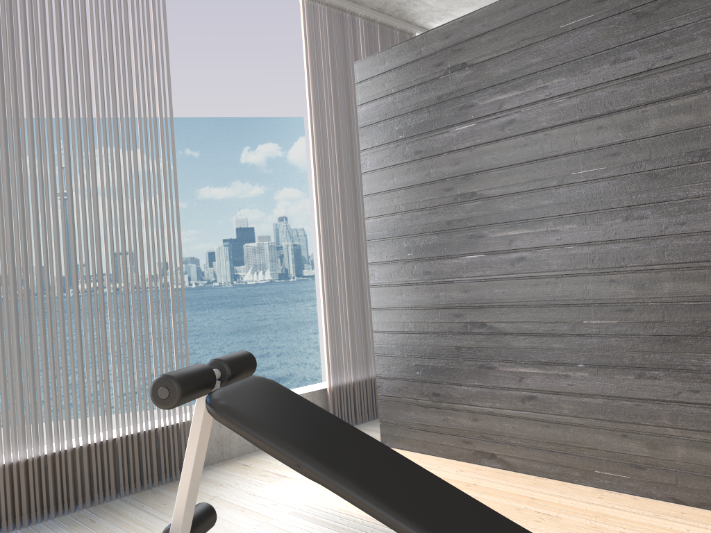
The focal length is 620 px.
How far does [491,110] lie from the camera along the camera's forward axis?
111 inches

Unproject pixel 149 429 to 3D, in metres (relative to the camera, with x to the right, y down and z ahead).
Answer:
(-1.02, 0.81, 3.04)

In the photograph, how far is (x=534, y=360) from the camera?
8.93 ft

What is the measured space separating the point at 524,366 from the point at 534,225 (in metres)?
0.63

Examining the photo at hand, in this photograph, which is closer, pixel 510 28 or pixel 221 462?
pixel 510 28

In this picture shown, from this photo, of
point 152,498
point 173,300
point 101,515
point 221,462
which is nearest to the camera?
point 101,515

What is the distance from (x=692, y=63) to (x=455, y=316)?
57.3 inches

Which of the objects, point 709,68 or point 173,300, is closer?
point 709,68

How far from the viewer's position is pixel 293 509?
8.35ft

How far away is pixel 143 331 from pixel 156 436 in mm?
29372

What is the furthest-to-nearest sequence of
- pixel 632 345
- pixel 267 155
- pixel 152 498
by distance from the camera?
1. pixel 267 155
2. pixel 152 498
3. pixel 632 345

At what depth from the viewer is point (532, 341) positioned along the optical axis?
8.94 feet

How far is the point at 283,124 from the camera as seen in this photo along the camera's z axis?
32888mm

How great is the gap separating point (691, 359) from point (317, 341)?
31037 millimetres

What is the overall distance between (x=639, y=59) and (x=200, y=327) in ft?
101

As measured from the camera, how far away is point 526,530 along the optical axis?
1554 mm

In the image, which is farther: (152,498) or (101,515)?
(152,498)

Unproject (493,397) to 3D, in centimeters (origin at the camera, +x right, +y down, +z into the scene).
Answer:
(65, 61, 288)

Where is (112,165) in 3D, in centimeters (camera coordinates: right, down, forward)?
(-115, -48, 291)

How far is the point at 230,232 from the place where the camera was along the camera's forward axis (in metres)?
32.0

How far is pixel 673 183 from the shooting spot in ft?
7.52

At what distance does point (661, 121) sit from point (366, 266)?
7.02 ft

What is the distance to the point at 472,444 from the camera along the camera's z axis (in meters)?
2.97
